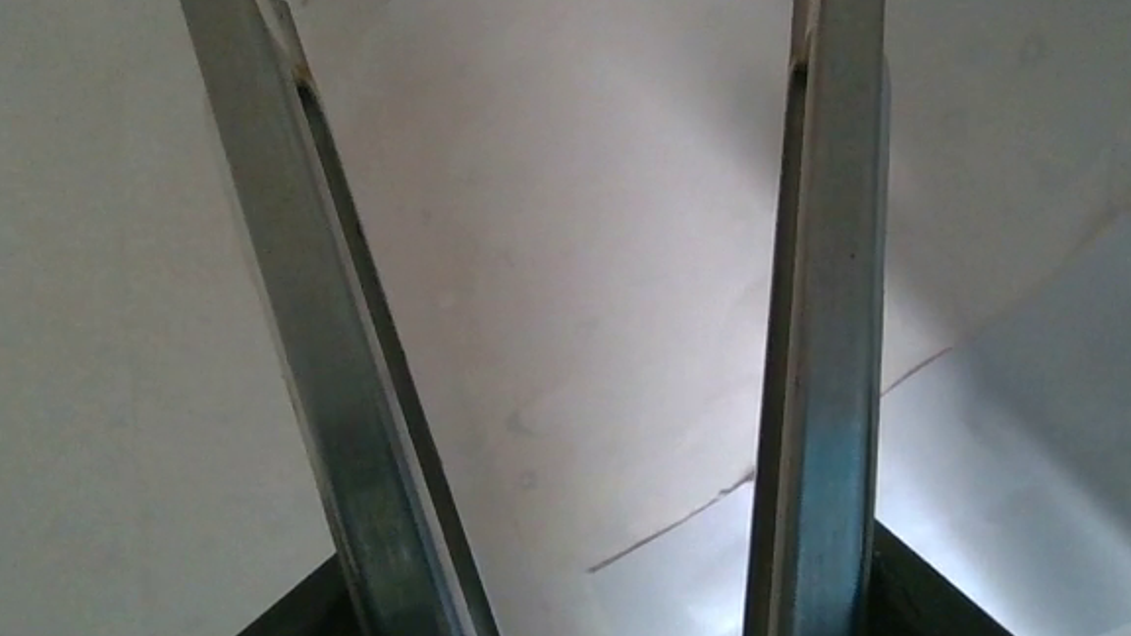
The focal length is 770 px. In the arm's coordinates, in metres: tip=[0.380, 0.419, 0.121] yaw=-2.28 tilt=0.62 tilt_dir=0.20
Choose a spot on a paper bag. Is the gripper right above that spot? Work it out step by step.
Paper bag: at (609, 207)
Where the gripper would land: (620, 542)
Offset right in the picture ≈ -0.064 m
Offset up in the picture ≈ 0.037 m
Picture right, in the arm's axes = (cos(yaw), sin(yaw)) = (cos(-2.28), sin(-2.28)) = (-0.651, -0.759)
Picture up, in the arm's axes = (-sin(yaw), cos(yaw)) = (0.759, -0.651)
Move = offset right * picture right + offset up * picture up = -0.064 * (-0.651, -0.759) + 0.037 * (0.759, -0.651) = (0.070, 0.024) m
New position = tip + move = (0.380, 0.419) + (0.070, 0.024) = (0.450, 0.443) m
Distance to move = sqrt(0.070^2 + 0.024^2) = 0.074 m
Lined up (within 0.02 m)? 0.074 >= 0.02, so no
